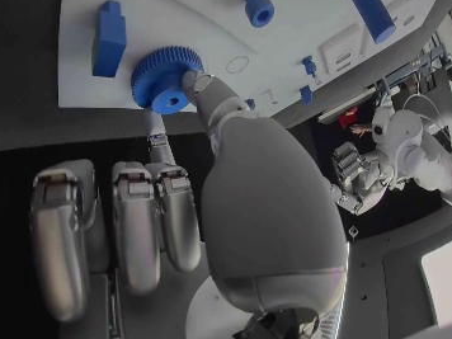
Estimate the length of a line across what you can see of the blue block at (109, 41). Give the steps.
Physical size ≈ 3.0 cm
Edge pixels: (105, 76), (115, 2)
Apparent size = √((115 − 105)² + (76 − 2)²) = 75 px
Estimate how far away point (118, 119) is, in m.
0.182
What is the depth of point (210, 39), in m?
0.114
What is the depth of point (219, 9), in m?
0.077
